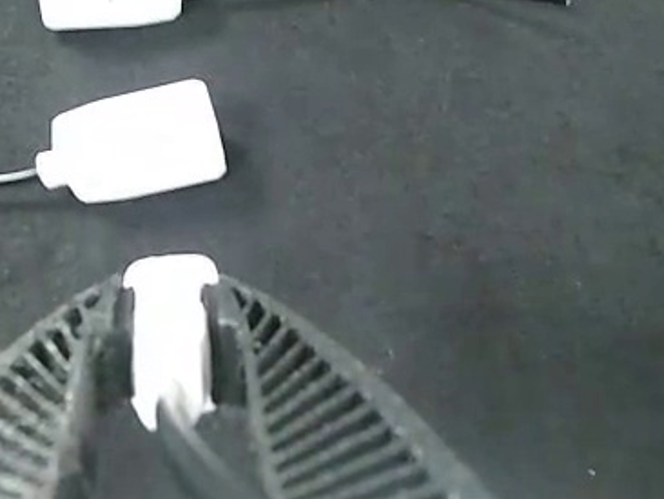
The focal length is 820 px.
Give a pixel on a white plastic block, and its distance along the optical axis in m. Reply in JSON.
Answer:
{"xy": [169, 352], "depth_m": 0.123}

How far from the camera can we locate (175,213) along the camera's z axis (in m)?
0.25

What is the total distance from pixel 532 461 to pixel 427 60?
125mm

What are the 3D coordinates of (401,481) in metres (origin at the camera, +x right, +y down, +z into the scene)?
(0.007, 0.025, 0.094)

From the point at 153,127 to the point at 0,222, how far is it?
2.28 inches

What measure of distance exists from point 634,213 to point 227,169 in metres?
0.12

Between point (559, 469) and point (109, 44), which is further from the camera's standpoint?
point (109, 44)

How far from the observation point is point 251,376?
0.363ft

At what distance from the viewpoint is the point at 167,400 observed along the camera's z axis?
116 mm

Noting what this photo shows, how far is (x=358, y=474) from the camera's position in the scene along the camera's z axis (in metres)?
0.09

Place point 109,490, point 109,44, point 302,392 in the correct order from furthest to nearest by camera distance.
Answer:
1. point 109,44
2. point 109,490
3. point 302,392

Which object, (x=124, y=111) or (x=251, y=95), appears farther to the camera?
(x=251, y=95)

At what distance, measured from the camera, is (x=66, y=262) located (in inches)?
9.46

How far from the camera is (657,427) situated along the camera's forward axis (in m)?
0.23

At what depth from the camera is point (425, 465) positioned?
0.311 feet

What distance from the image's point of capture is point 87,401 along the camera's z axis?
10.5 cm

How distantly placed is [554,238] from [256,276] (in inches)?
3.41

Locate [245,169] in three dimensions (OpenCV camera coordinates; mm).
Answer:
(-26, -25, 254)
